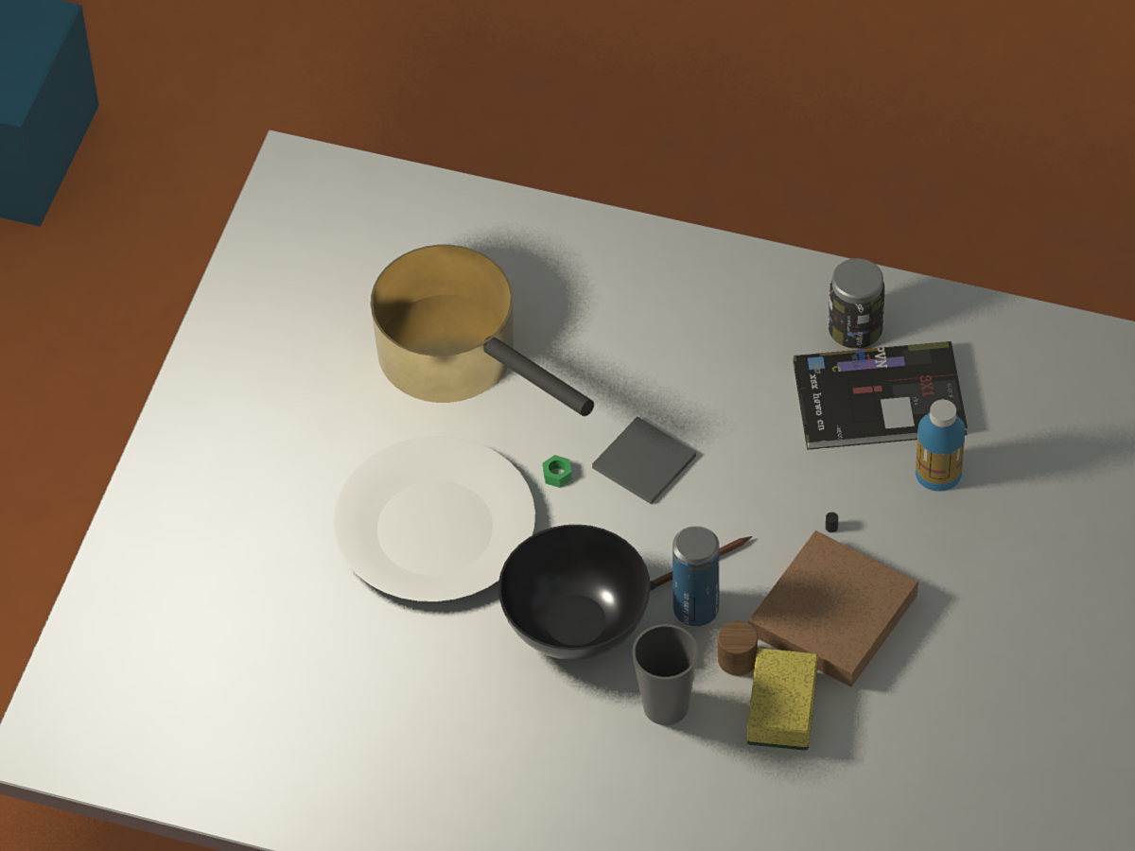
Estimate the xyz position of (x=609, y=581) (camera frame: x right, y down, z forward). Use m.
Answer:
(0.049, 0.181, 4.974)

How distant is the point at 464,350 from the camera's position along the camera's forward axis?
5.082 m

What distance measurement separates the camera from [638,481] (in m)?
5.069

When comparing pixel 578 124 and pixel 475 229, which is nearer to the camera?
pixel 475 229

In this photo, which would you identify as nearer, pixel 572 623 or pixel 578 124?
pixel 572 623

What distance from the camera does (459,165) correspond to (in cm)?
646.8

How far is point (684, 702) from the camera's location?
4845 millimetres

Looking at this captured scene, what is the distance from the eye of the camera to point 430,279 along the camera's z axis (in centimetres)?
522.3

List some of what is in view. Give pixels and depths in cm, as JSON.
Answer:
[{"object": "cup", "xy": [665, 671], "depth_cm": 488.1}, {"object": "tile", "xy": [644, 460], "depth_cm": 508.7}]

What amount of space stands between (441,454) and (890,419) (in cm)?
53.4

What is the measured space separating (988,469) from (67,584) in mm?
1089

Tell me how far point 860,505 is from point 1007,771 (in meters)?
0.398

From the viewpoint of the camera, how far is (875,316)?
5143mm

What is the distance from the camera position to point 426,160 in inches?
254.98

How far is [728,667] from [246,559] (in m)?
0.585

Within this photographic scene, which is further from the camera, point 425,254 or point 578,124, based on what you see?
point 578,124

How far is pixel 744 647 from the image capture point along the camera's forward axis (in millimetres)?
4880

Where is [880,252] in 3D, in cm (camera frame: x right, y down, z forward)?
(46.1, -25.5, 634.9)
